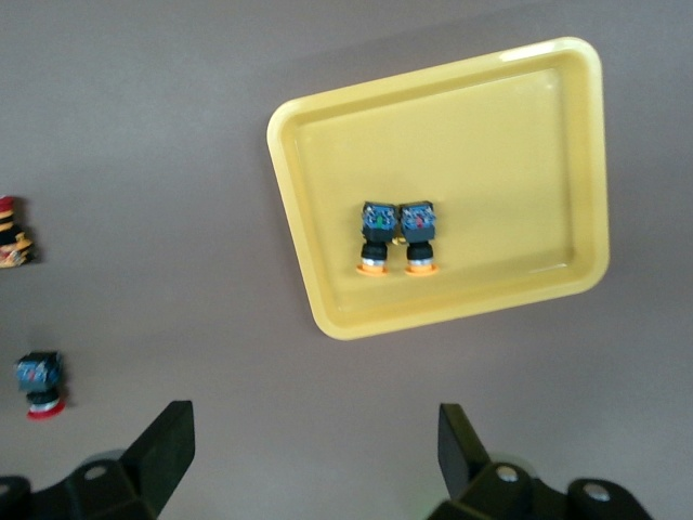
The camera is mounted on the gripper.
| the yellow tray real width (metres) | 0.34 |
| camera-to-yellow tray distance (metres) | 0.45 |
